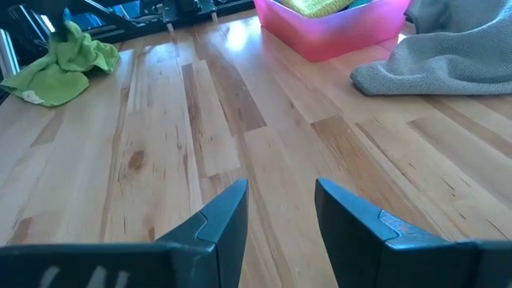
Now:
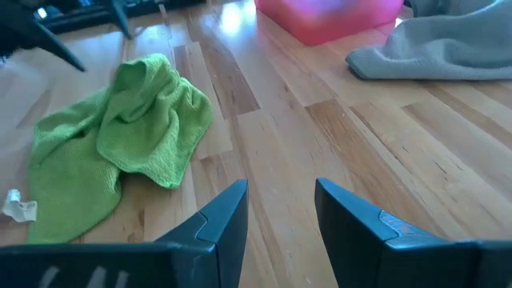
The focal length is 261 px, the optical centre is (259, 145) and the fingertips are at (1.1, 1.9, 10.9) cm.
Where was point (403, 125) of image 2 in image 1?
[409, 140]
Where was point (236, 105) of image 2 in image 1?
[243, 122]
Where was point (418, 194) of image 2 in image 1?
[425, 211]
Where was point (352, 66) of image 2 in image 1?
[356, 82]
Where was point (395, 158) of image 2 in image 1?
[402, 175]
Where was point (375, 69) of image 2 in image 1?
[379, 85]
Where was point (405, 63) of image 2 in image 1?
[409, 79]
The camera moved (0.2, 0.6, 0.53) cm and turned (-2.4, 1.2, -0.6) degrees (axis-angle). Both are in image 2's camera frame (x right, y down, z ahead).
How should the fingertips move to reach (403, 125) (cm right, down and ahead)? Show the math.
Same point in image 1: (409, 140)
Lens distortion: small
With the camera's turn undone = (409, 140) rotated by (2.4, -1.2, 0.6) degrees = (402, 131)
Shift in y = 131 − 125 = 6 px, too small to triangulate
Estimated depth ≈ 25.5 cm
Right of the camera = (x − centre x) × depth / focal length = (403 − 259) × 25.5 / 261 = 14.1 cm
Down from the camera = (y − centre y) × depth / focal length = (125 − 145) × 25.5 / 261 = -2.0 cm
Offset = (right, down, depth) − fingertips = (14.1, -2.0, 25.5) − (1.1, 1.9, 10.9) = (13.0, -3.9, 14.6) cm
Between the fingers? no
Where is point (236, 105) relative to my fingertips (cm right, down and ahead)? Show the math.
Same point in image 1: (243, 122)
Lens distortion: small
With the camera's turn undone = (243, 122) rotated by (2.4, -1.2, 0.6) degrees = (238, 111)
Shift in y = 111 − 105 = 6 px, too small to triangulate
Estimated depth ≈ 31.1 cm
Right of the camera = (x − centre x) × depth / focal length = (236 − 259) × 31.1 / 261 = -2.7 cm
Down from the camera = (y − centre y) × depth / focal length = (105 − 145) × 31.1 / 261 = -4.8 cm
Offset = (right, down, depth) − fingertips = (-2.7, -4.8, 31.1) − (1.1, 1.9, 10.9) = (-3.8, -6.7, 20.2) cm
Between the fingers? no
